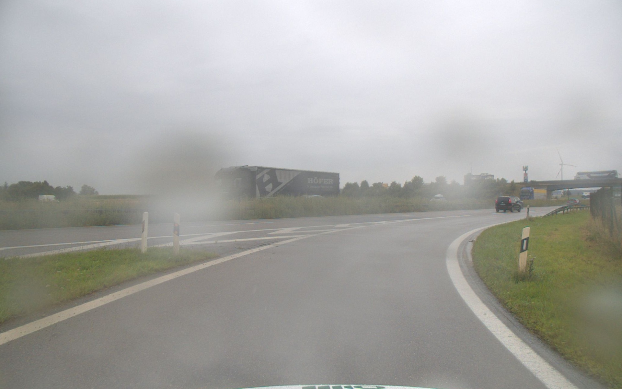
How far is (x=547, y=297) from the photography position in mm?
7931

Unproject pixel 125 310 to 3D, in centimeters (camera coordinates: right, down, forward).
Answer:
(-242, 144, 664)

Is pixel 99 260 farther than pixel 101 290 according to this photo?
Yes

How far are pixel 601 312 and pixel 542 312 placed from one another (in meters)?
0.70

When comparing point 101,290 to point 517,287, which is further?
point 517,287

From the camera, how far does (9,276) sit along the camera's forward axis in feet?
30.1

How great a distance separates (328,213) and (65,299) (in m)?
33.5

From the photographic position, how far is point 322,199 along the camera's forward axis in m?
41.6

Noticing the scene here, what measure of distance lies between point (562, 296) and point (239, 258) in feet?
22.3

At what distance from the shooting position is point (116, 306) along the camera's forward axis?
6.79 metres

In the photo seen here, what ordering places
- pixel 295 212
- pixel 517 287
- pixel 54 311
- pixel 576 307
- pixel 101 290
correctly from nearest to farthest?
pixel 54 311 → pixel 576 307 → pixel 101 290 → pixel 517 287 → pixel 295 212

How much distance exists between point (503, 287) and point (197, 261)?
631 centimetres

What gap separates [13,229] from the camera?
70.5ft

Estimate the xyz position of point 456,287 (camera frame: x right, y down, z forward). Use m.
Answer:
(2.39, 1.55, 8.88)

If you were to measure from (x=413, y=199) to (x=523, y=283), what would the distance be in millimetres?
47213

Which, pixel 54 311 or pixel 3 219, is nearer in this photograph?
pixel 54 311

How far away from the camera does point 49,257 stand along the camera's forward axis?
10.6 metres

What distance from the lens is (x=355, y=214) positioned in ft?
143

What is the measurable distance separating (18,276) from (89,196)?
59.1 ft

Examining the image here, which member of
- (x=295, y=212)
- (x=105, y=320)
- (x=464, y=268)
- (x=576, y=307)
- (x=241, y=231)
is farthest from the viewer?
(x=295, y=212)

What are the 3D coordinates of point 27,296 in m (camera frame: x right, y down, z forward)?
(-3.96, 1.38, 7.19)

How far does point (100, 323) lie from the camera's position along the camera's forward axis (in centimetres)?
598

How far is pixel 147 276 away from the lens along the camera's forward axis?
930cm
